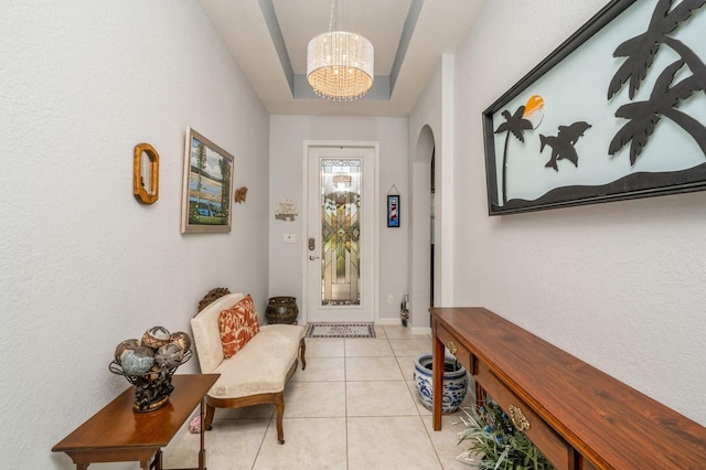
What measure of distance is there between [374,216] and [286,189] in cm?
122

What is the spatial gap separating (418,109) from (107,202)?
10.0 feet

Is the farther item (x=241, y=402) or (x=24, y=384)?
(x=241, y=402)

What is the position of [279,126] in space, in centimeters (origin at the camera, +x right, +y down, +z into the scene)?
(-96, -142, 395)

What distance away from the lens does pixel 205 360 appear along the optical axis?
5.90 ft

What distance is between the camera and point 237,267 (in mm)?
2816

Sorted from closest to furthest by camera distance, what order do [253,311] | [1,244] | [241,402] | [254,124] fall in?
[1,244] → [241,402] → [253,311] → [254,124]

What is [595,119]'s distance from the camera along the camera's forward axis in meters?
1.09

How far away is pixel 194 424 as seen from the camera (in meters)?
1.92

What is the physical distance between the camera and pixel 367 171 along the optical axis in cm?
402

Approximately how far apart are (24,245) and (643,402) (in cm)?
193

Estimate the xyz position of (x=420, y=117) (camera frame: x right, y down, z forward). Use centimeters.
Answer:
(74, -128, 331)

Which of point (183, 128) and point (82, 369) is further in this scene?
point (183, 128)

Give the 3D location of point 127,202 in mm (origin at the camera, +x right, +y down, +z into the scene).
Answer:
(-1020, -147, 1368)

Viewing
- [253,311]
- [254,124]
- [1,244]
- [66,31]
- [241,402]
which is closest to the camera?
[1,244]

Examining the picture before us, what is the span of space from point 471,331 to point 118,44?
2.08 metres

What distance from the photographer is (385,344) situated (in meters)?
3.31

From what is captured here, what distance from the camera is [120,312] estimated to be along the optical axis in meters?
1.33

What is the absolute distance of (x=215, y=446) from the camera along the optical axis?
5.79 feet

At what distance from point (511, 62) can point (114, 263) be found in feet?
7.37

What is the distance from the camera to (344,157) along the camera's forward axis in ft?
13.2

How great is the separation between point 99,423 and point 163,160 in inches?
48.3

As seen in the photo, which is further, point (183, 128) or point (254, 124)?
point (254, 124)
